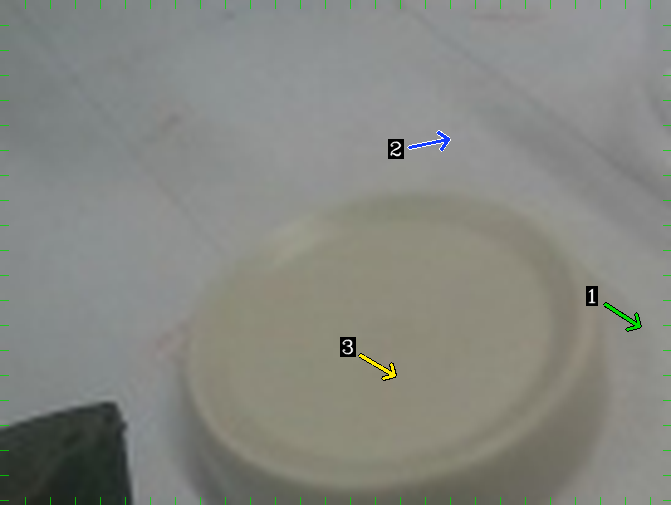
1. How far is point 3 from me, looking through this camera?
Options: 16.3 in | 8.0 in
8.0 in
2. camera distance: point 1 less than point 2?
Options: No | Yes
Yes
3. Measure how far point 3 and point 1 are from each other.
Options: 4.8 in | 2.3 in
2.3 in
